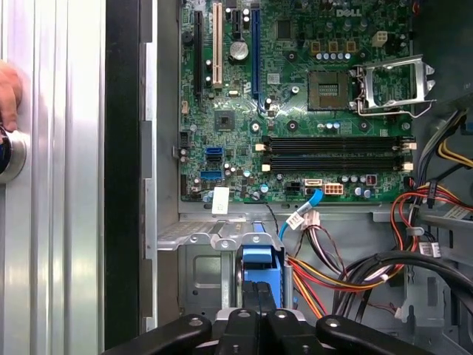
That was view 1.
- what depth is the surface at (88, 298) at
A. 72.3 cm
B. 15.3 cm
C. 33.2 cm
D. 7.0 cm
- C
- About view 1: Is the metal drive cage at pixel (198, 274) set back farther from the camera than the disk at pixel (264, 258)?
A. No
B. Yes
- B
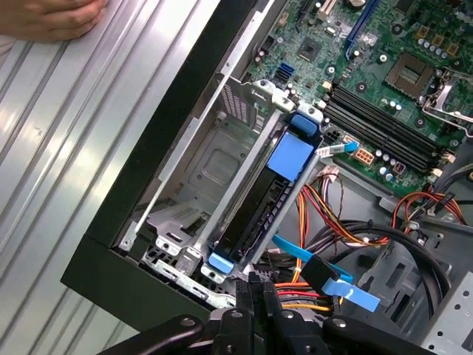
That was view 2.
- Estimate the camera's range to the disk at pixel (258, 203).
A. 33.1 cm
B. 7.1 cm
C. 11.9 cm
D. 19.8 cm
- D
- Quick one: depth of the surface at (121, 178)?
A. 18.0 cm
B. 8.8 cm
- A
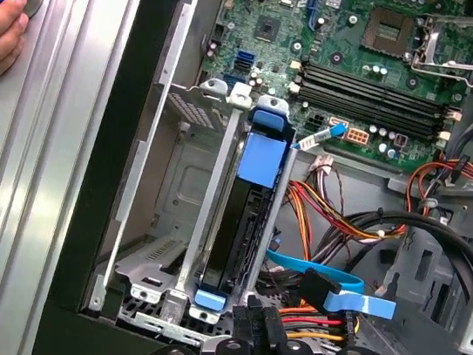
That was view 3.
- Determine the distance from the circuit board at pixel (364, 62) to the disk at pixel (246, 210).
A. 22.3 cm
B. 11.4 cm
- A
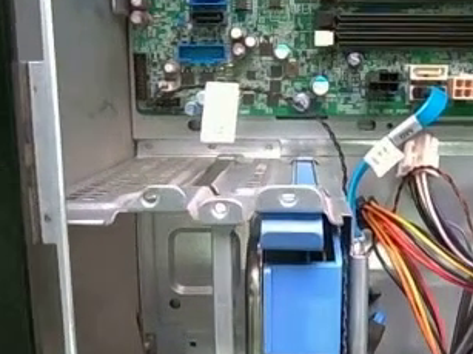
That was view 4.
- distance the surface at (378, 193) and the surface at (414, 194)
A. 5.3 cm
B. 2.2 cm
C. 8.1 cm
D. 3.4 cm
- B
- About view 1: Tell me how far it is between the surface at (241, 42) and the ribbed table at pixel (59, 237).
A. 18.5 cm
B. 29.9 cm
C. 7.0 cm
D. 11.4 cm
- B
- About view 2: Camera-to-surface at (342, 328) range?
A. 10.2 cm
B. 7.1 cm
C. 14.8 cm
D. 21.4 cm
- A
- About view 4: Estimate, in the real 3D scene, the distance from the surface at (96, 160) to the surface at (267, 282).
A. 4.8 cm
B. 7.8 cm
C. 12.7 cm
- C
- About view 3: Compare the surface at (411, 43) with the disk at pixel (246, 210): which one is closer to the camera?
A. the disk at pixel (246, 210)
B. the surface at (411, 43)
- A
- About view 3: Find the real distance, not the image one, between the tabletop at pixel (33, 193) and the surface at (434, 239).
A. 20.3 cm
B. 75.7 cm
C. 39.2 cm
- C
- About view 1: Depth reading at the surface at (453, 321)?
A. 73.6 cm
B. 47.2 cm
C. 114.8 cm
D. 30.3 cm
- D
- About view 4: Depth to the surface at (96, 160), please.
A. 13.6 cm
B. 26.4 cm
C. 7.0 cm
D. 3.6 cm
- B
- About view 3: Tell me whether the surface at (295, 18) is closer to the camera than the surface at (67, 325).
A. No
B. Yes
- A
